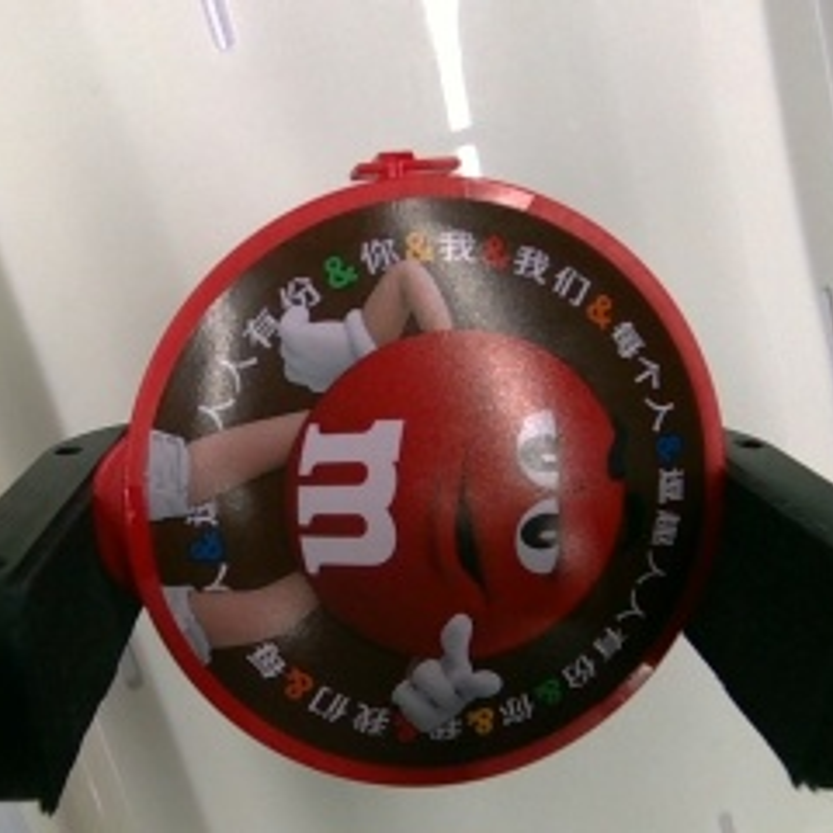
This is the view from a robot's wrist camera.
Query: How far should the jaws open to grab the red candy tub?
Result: about 0.055 meters
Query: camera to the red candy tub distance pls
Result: about 0.066 meters
